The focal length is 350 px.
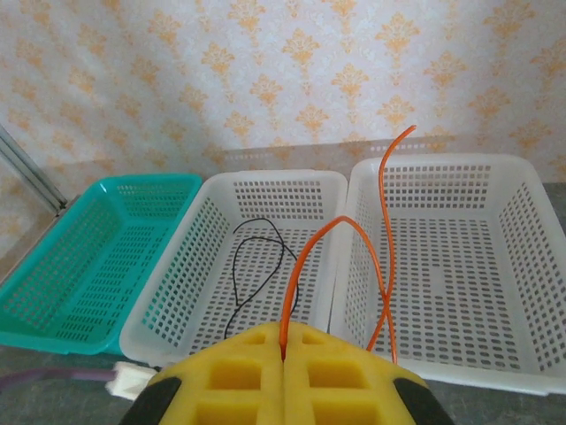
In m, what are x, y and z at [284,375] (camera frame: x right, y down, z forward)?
(0.000, 0.031, 0.065)

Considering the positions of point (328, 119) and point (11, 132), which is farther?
point (11, 132)

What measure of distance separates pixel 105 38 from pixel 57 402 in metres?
0.58

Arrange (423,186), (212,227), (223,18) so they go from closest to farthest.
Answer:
(223,18) < (423,186) < (212,227)

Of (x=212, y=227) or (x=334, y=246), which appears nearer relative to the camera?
(x=334, y=246)

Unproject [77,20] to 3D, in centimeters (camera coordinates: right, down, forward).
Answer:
(-34.8, -31.3, 56.9)

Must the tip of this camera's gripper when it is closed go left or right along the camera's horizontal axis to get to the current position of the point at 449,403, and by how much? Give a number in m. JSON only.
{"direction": "right", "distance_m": 0.193}

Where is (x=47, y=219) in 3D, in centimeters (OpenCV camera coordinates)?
(-62.7, 2.5, 89.7)

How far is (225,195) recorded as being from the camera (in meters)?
0.65

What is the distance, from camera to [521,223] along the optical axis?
0.49 metres

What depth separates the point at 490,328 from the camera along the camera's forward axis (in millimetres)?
448

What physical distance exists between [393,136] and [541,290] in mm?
325

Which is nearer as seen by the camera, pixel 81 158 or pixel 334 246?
pixel 334 246

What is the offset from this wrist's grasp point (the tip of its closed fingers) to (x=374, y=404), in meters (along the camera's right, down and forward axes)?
(0.015, -0.002, -0.035)

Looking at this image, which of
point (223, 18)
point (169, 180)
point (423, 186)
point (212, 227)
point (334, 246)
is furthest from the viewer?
point (169, 180)

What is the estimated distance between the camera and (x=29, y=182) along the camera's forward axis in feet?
2.77

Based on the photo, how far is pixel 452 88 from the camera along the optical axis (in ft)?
1.76

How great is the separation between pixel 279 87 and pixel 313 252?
0.949 ft

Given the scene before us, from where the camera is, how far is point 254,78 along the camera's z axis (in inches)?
23.05

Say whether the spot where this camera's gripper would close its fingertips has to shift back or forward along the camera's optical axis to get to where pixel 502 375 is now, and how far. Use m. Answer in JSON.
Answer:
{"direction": "forward", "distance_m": 0.229}

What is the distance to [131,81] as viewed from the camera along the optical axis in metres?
0.63

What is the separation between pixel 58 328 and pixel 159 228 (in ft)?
0.81

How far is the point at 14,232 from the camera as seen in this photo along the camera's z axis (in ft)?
2.69

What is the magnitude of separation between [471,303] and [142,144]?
676 millimetres

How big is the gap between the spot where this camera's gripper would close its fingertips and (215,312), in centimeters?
49.1

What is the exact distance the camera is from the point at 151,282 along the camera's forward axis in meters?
0.49

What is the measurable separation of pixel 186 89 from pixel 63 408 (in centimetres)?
54.0
